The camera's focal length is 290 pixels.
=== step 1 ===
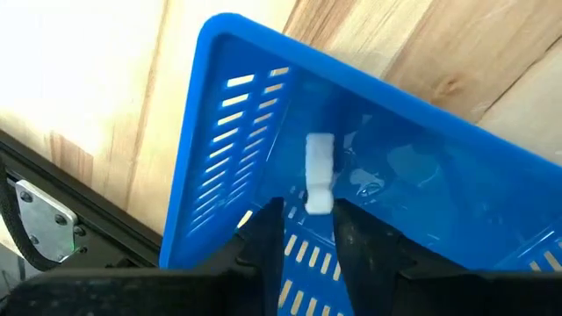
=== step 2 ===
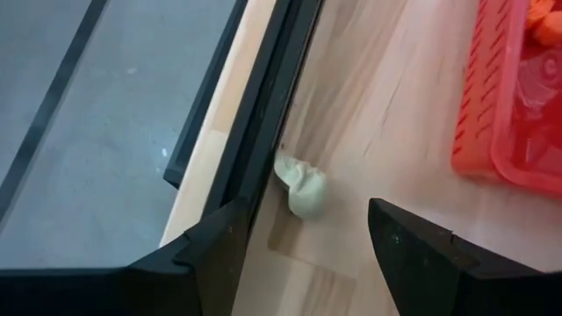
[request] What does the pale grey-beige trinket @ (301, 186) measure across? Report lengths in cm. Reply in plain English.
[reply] 1.9 cm or so.
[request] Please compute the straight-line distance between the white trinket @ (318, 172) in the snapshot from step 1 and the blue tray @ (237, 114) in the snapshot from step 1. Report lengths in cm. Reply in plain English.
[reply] I get 4.5 cm.
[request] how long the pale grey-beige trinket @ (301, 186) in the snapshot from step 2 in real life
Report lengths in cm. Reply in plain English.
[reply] I'd put the pale grey-beige trinket @ (301, 186) in the snapshot from step 2 at 2.9 cm.
